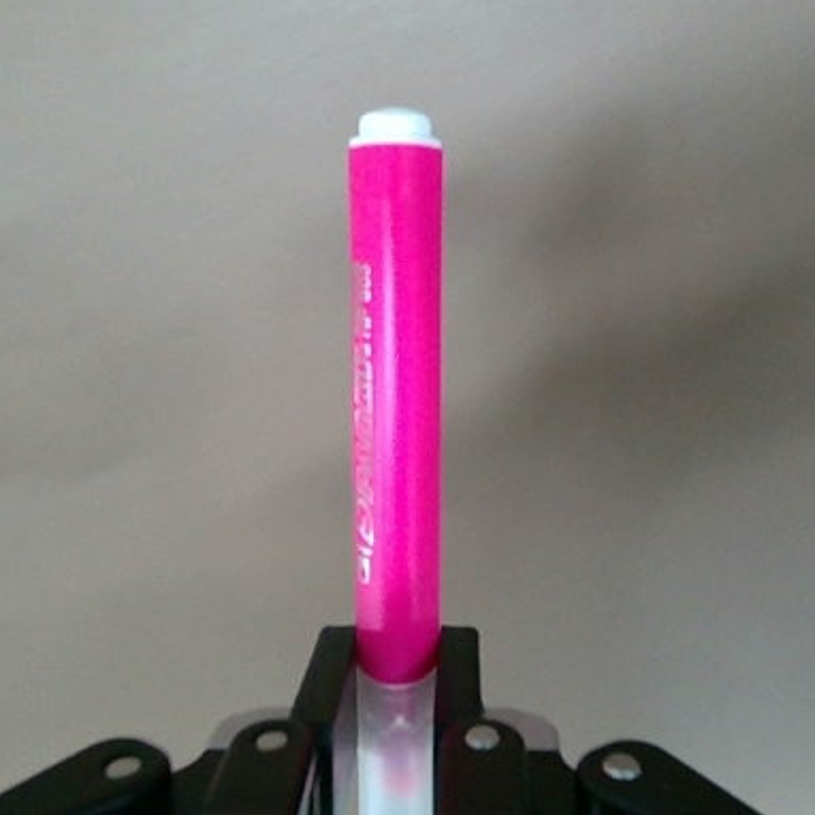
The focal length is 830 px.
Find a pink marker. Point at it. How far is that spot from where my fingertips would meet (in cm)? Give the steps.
Where the fingertips would meet: at (396, 676), depth ~ 16.4 cm
Pink marker: at (395, 152), depth ~ 12.6 cm
Forward = object depth - fingertip depth = 12.6 - 16.4 = -3.8 cm
Right of the fingertips ~ 0.2 cm
Down from the fingertips ~ -9.4 cm
Straight-line distance = sqrt(forward**2 + right**2 + down**2) = sqrt((-3.8)**2 + 0.2**2 + (-9.4)**2) = 10.1 cm
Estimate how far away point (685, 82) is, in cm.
23.4
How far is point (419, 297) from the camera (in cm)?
13.2
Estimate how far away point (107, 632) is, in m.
0.322
